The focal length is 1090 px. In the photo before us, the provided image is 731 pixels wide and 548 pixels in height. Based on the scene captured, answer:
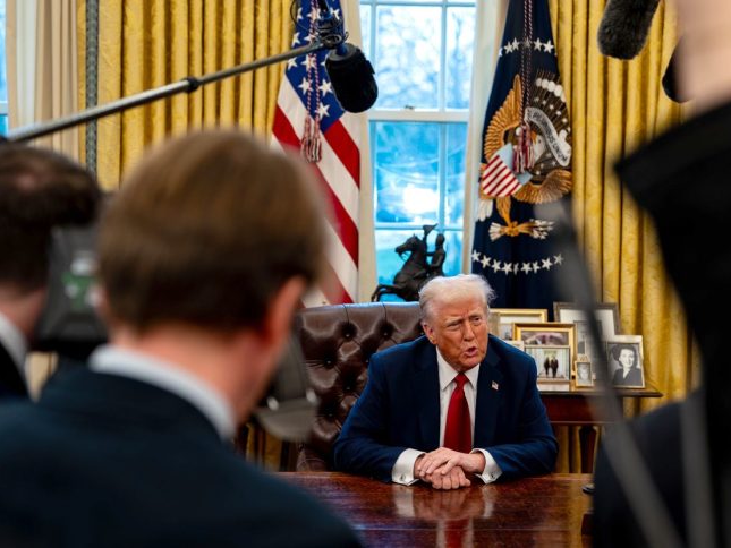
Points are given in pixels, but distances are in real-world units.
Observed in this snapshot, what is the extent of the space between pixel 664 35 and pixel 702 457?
15.3 ft

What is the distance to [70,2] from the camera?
4.98 metres

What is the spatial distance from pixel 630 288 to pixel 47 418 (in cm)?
447

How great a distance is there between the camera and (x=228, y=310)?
0.84 m

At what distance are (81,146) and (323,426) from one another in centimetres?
183

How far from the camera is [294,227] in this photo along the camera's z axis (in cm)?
86

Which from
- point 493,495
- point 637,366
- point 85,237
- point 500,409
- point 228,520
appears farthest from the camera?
point 637,366

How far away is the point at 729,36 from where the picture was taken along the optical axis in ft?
2.11

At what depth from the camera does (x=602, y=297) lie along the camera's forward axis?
5023 mm

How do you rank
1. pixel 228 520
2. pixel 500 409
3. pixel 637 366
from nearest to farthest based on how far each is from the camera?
pixel 228 520
pixel 500 409
pixel 637 366

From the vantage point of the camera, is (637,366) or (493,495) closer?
(493,495)

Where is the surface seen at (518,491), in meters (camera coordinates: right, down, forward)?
(0.44, 0.63, 3.15)

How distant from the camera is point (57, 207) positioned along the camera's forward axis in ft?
4.43

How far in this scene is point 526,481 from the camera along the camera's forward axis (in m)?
3.31

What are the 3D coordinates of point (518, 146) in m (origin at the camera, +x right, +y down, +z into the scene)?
(0.70, -0.58, 5.00)

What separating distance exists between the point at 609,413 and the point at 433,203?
4762 mm

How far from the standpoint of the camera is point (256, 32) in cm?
504

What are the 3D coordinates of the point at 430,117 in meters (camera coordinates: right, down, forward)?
(0.32, -0.78, 5.44)

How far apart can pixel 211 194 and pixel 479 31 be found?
15.1 ft

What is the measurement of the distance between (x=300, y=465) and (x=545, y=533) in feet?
5.99

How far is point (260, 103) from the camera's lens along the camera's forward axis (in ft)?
16.5

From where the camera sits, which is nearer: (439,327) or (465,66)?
(439,327)

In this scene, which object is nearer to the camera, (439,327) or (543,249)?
(439,327)
